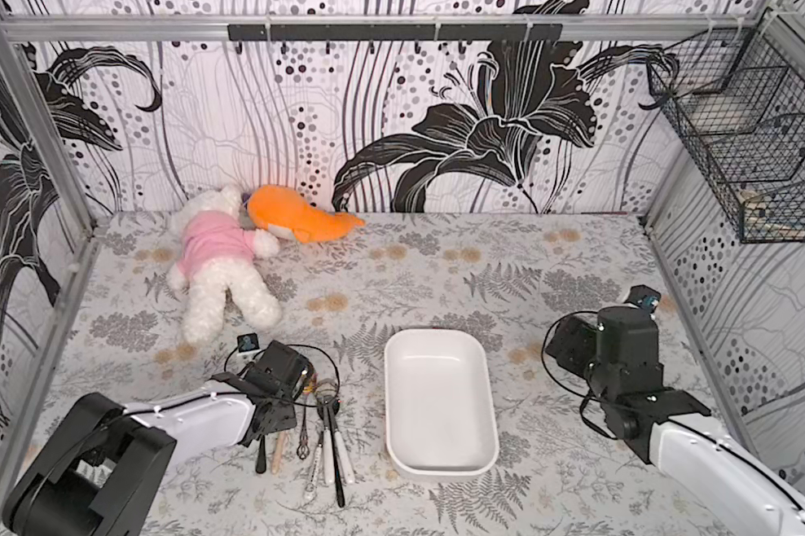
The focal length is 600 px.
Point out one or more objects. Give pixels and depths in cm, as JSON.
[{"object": "white rectangular storage box", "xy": [439, 417], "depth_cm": 94.4}, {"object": "black spoon", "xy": [333, 466], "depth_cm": 90.0}, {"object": "white plush bear pink shirt", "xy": [217, 257], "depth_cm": 104.9}, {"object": "orange plush toy", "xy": [279, 208], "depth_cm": 116.9}]
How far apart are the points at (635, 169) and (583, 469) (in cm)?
62.5
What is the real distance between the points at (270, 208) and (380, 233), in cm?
23.0
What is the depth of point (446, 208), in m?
1.26
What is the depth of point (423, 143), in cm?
113.5
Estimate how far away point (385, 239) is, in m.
1.21
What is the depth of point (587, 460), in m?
0.91
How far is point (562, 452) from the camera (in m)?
0.92
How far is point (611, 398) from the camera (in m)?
0.67
